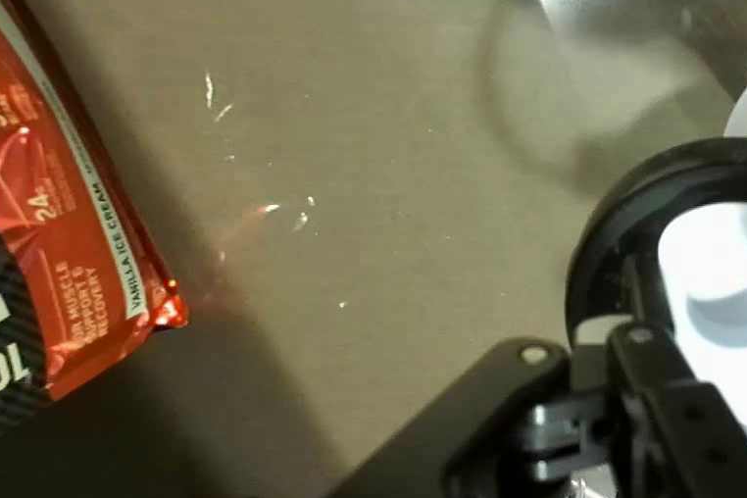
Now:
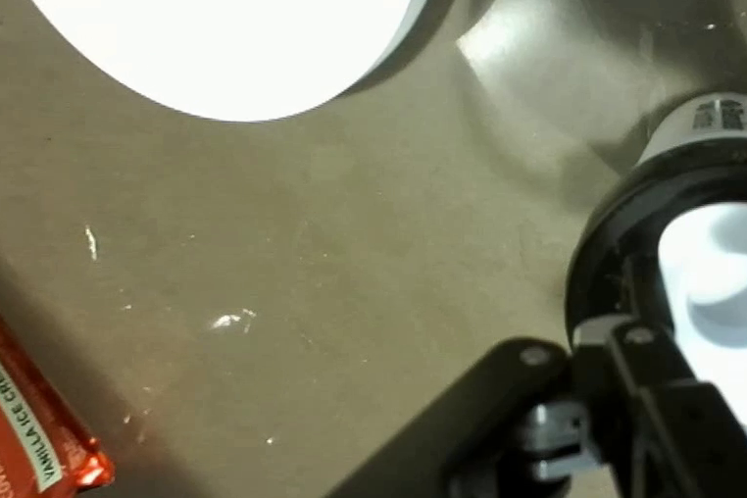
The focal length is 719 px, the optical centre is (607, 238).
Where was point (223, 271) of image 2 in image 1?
[329, 133]
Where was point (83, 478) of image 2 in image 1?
[159, 318]
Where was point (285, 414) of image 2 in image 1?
[362, 280]
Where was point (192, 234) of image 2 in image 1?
[306, 94]
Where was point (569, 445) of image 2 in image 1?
on the gripper
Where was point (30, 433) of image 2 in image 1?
[125, 262]
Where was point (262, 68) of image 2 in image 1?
out of view
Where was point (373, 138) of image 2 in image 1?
[497, 23]
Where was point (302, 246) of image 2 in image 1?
[409, 119]
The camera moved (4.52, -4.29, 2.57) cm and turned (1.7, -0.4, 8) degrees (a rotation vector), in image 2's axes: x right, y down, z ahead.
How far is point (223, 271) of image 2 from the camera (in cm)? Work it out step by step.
Same point in image 1: (329, 133)
Lens distortion: small
With the camera's turn undone = (329, 133) rotated by (-1.7, 0.4, -8) degrees = (325, 194)
Shift in x = 325 - 223 = 102 px
Pixels from centre = 325 - 607 = -282 px
Depth = (focal length · move right - pixels from centre · move ahead) / shift = (719 · 4.52 - (-282) · 2.57) / 102 = (3249.88 - (-724.74)) / 102 = 3974.62 / 102 = 39.0 cm
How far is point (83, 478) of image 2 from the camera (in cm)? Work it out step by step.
Same point in image 1: (159, 318)
Lens distortion: small
With the camera's turn undone = (159, 318) rotated by (-1.7, 0.4, -8) degrees = (181, 401)
Shift in x = 181 - 83 = 98 px
Pixels from centre = 181 - 607 = -426 px
Depth = (focal length · move right - pixels from centre · move ahead) / shift = (719 · 4.52 - (-426) · 2.57) / 98 = (3249.88 - (-1094.82)) / 98 = 4344.7 / 98 = 44.3 cm
